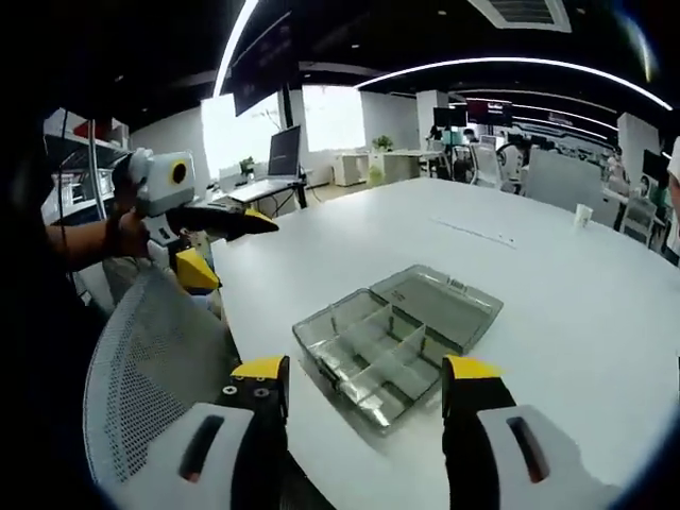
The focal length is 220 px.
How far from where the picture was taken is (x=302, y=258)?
1.667 feet

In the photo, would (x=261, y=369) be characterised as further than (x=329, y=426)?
No

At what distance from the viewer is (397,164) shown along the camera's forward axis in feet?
13.604

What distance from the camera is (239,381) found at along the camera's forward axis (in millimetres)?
75

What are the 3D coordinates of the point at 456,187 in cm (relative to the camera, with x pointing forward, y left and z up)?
(101.8, -49.8, 35.2)

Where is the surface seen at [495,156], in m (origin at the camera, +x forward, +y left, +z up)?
(1.731, -1.350, 0.985)

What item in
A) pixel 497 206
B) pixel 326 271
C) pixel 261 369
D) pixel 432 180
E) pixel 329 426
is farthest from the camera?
pixel 432 180

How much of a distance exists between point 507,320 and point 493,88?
634.7 centimetres

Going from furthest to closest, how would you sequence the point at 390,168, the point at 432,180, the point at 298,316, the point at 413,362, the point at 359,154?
1. the point at 359,154
2. the point at 390,168
3. the point at 432,180
4. the point at 298,316
5. the point at 413,362

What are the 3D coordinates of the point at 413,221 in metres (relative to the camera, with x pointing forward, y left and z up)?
(0.641, -0.165, 0.105)

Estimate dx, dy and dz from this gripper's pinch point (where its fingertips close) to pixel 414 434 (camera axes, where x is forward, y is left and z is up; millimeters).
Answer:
(34, -44, -117)

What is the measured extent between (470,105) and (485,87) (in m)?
3.268

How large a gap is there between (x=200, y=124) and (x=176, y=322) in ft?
15.793

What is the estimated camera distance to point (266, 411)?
6.1 centimetres

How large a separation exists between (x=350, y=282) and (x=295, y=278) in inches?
4.46

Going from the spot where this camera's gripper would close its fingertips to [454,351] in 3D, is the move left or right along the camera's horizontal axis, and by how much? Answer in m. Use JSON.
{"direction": "right", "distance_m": 0.092}

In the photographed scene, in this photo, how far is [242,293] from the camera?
401 millimetres

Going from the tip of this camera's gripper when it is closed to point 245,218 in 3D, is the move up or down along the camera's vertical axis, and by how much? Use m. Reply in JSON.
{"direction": "up", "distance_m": 0.103}

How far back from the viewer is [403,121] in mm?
5654

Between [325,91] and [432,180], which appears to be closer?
[432,180]

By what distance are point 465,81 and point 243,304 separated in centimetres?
628.9

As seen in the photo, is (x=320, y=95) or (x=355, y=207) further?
(x=320, y=95)

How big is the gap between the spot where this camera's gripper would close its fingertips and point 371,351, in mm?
151

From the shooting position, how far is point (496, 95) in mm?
3815

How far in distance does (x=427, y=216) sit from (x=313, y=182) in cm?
473.0

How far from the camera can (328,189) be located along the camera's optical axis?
15.411 ft

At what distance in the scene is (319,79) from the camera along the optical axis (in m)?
3.975
